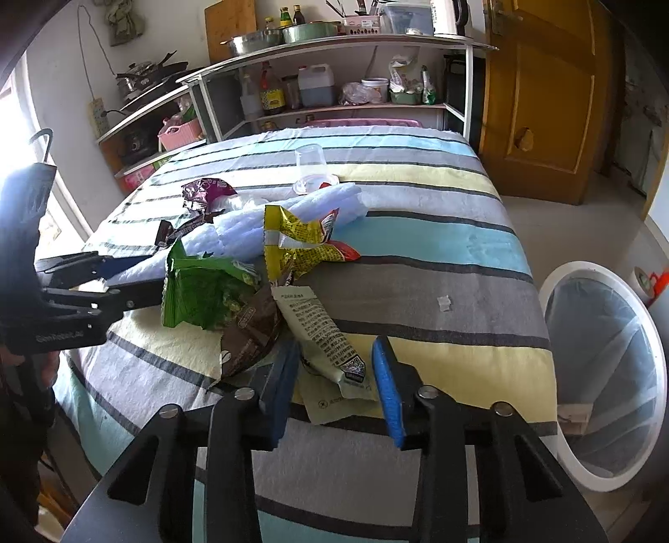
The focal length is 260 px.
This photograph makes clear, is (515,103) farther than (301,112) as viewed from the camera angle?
No

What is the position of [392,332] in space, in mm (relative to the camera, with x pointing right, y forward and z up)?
(32, 134, -27)

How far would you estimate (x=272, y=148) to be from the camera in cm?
34.7

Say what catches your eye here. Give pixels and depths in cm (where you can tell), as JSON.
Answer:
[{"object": "white bin", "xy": [606, 376]}, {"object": "pale green wrapper", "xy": [322, 333], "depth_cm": 12.4}, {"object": "striped tablecloth", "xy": [438, 242], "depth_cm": 17.3}]

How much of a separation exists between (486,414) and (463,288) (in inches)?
3.66

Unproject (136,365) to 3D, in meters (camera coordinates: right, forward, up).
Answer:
(-0.138, 0.136, -0.060)

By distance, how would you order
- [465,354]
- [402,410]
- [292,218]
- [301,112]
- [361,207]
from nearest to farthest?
[402,410]
[465,354]
[292,218]
[361,207]
[301,112]

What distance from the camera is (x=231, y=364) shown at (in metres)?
0.118

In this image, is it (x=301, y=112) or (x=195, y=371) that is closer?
(x=195, y=371)

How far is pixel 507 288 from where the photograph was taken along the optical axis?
0.139 m

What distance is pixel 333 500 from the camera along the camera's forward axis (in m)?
0.082

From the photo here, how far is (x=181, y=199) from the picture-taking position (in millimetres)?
286

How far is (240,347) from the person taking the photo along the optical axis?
0.398 ft

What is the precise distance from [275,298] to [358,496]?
0.344ft

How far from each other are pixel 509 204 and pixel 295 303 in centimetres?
127.5

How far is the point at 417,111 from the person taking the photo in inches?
39.07

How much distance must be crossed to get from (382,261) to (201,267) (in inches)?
4.37

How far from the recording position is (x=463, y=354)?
4.66 inches
